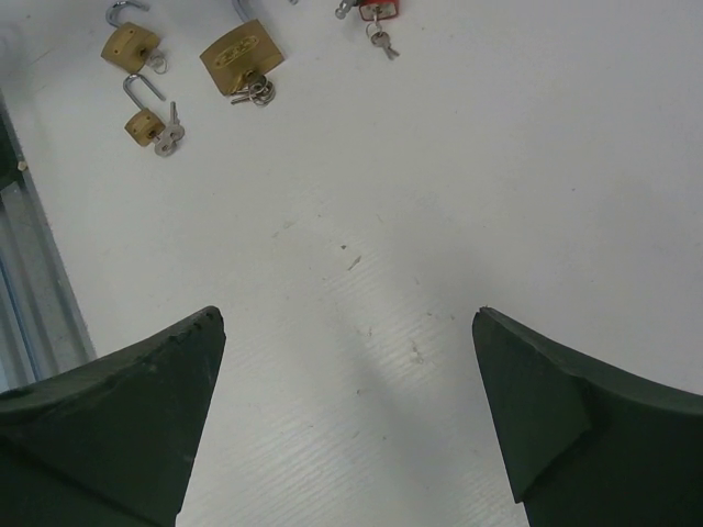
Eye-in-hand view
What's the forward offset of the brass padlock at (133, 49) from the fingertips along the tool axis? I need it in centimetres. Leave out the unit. 35.6
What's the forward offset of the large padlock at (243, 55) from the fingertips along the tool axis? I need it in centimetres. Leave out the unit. 31.5
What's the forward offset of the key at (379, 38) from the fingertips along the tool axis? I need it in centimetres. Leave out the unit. 31.8
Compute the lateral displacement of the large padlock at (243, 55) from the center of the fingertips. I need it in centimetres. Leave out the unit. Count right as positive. -10.0
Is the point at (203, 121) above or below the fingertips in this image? above
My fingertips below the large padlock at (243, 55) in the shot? yes
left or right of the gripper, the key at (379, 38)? right
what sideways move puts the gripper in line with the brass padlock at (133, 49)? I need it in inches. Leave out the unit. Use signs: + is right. -8.7
